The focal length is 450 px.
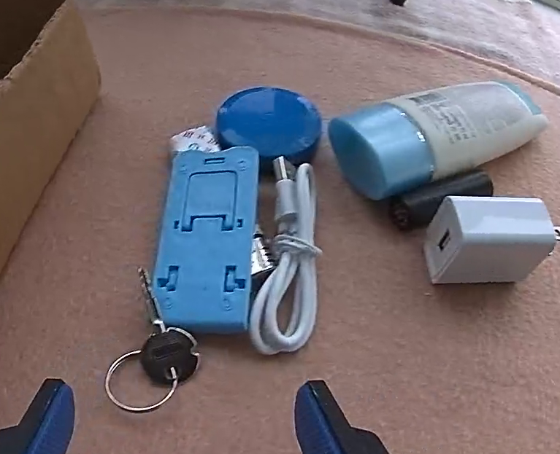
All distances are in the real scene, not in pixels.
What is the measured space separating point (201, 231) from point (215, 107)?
0.288 ft

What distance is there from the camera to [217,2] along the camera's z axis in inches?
11.76

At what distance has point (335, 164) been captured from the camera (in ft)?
0.688

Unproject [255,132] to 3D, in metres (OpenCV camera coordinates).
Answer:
(-0.010, -0.043, 0.200)

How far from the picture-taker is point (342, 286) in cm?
17.4

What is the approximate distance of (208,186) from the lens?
0.584ft

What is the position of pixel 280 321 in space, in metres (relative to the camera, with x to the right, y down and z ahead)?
(0.001, 0.034, 0.163)

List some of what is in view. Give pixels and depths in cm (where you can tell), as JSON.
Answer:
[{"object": "ring", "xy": [159, 360]}, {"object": "flat blue phone stand", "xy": [208, 240], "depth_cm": 16.6}, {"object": "small black cylinder", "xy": [419, 206], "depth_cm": 18.2}, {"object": "blue-capped tube", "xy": [436, 141], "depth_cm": 18.7}, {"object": "coiled white cable", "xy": [287, 276]}, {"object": "round blue lid", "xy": [272, 123], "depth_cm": 20.4}]

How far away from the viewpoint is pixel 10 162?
0.491ft

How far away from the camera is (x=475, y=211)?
0.157 m

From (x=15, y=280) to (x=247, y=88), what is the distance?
153 millimetres

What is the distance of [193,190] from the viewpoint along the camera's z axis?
7.00 inches

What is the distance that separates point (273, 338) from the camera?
15.0 centimetres

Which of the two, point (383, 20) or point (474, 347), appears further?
point (383, 20)

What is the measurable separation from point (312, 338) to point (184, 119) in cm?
12.7

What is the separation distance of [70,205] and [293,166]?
100mm

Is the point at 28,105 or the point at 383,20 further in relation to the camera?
the point at 383,20
